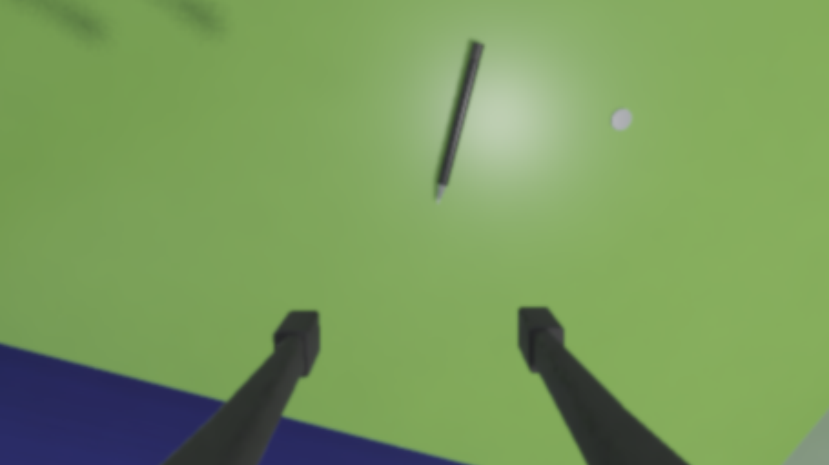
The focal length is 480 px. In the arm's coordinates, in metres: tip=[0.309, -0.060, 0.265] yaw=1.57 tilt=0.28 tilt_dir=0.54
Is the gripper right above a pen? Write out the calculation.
Pen: pixel (460, 117)
Spot straight below the gripper: (366, 124)
Gap right in the picture ≈ 0.079 m
Gap up in the picture ≈ 0.005 m
Picture right, in the arm's axes = (cos(yaw), sin(yaw)) = (cos(1.57), sin(1.57)) = (0.001, 1.000)
Picture up, in the arm's axes = (-sin(yaw), cos(yaw)) = (-1.000, 0.001)
Move = gap right × picture right + gap up × picture up = 0.079 × (0.001, 1.000) + 0.005 × (-1.000, 0.001) = (-0.005, 0.079) m
Goal = tip + move = (0.309, -0.060) + (-0.005, 0.079) = (0.304, 0.019) m
Distance to move = √((-0.005)² + 0.079²) = 0.079 m
Lined up (within 0.02 m)? 0.079 ≥ 0.02, so no
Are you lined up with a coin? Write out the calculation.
Coin: pixel (620, 119)
Spot straight below the gripper: (366, 124)
Gap right in the picture ≈ 0.235 m
Gap up in the picture ≈ -0.005 m
Picture right, in the arm's axes = (cos(yaw), sin(yaw)) = (cos(1.57), sin(1.57)) = (0.001, 1.000)
Picture up, in the arm's axes = (-sin(yaw), cos(yaw)) = (-1.000, 0.001)
Move = gap right × picture right + gap up × picture up = 0.235 × (0.001, 1.000) + (-0.005) × (-1.000, 0.001) = (0.005, 0.235) m
Goal = tip + move = (0.309, -0.060) + (0.005, 0.235) = (0.314, 0.175) m
Distance to move = √(0.005² + 0.235²) = 0.235 m
Lined up (within 0.02 m)? 0.235 ≥ 0.02, so no
